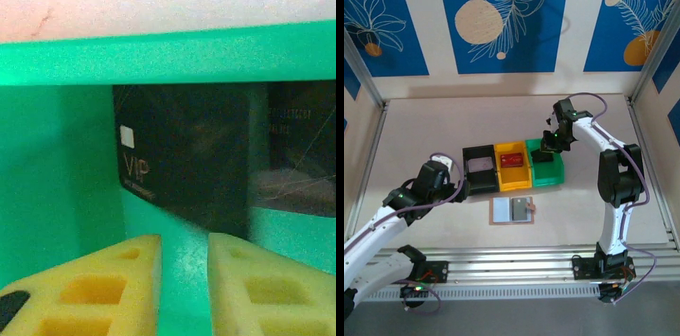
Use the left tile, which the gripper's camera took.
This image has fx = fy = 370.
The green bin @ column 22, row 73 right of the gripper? No
